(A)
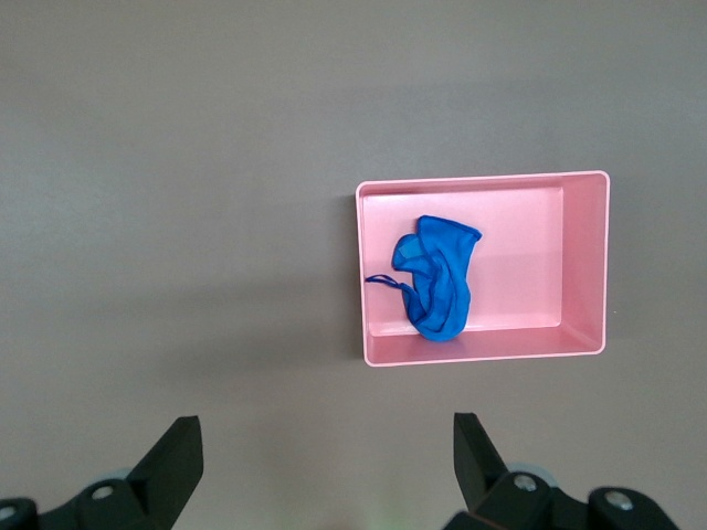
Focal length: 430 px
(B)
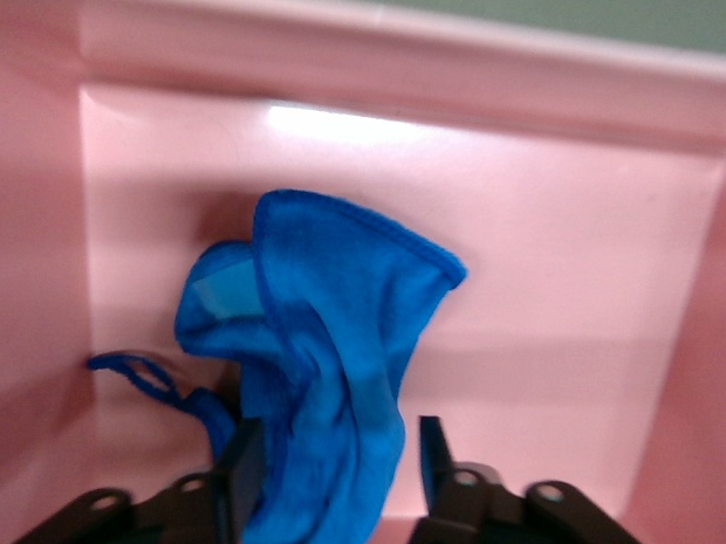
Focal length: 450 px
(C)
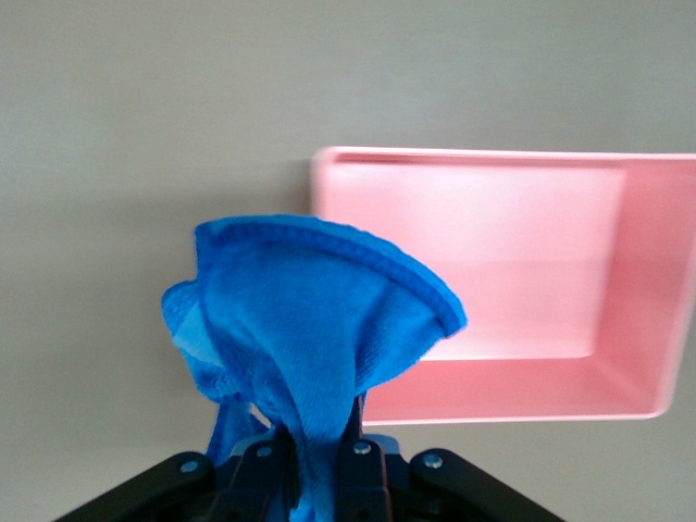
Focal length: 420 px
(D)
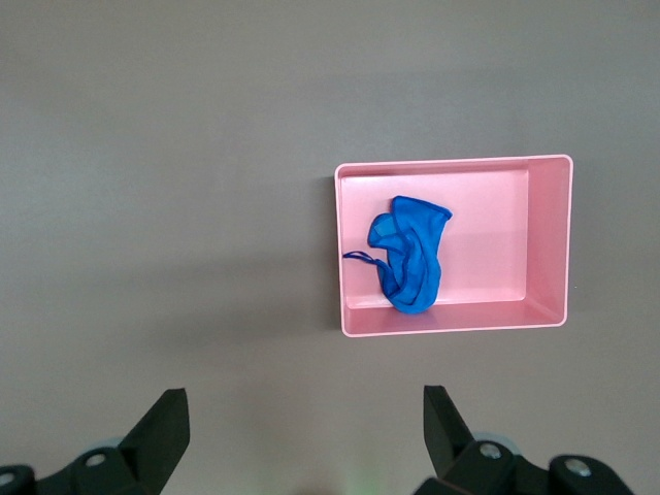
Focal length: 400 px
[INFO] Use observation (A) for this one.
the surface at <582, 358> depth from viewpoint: 66.9 cm.
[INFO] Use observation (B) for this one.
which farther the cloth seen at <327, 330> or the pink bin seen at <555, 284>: The pink bin.
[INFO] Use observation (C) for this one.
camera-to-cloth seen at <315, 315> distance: 16.9 cm.
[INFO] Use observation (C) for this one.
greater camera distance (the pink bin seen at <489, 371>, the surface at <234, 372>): The pink bin seen at <489, 371>.
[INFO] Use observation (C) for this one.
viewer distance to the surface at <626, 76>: 40.4 cm.
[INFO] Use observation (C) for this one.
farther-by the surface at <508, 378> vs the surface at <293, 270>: 27.1 cm.
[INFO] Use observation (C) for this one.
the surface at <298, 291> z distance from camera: 17.1 cm.
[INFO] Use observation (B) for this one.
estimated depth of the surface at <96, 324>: 21.2 cm.
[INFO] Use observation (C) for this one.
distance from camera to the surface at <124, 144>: 39.1 cm.
